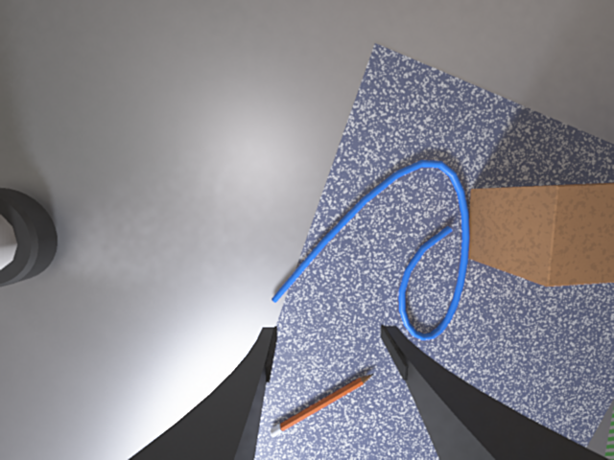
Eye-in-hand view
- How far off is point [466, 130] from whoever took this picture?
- 9.4 inches
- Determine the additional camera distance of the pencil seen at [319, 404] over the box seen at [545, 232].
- 3.6 inches
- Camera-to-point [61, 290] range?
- 9.5 inches
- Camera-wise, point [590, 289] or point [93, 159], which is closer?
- Point [93, 159]
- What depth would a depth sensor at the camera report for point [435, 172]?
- 9.5 inches
